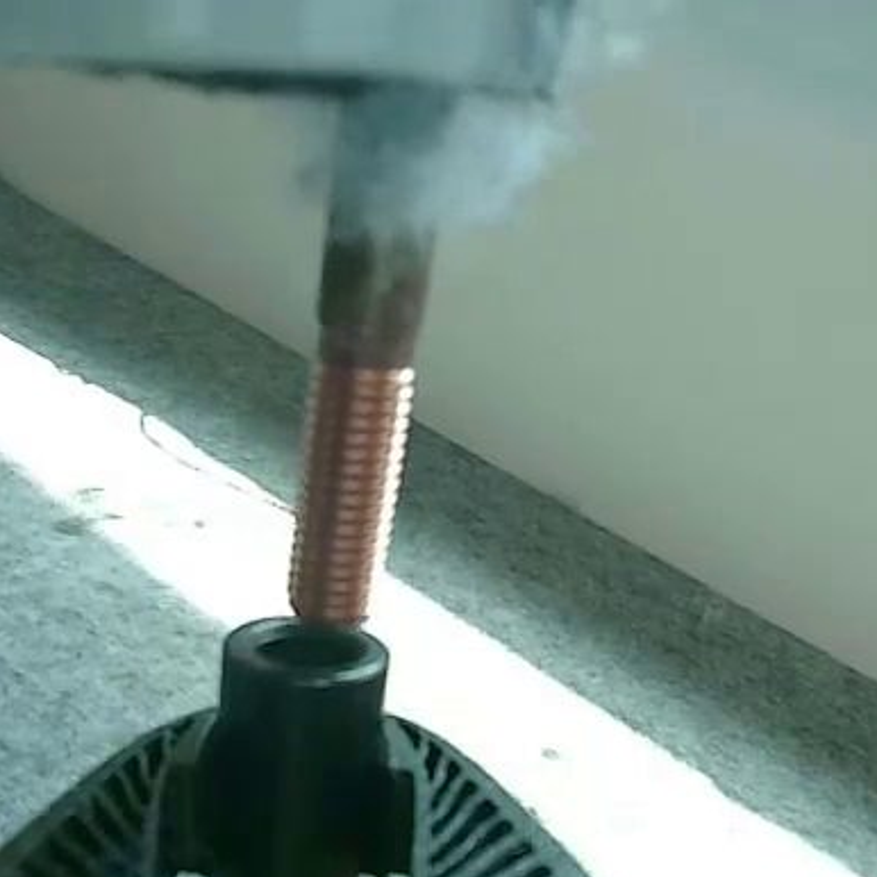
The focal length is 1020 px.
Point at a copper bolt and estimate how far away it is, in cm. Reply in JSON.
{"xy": [376, 280], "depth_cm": 9.2}
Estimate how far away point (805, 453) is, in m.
0.439
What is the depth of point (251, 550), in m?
0.396
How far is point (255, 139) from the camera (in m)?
0.553
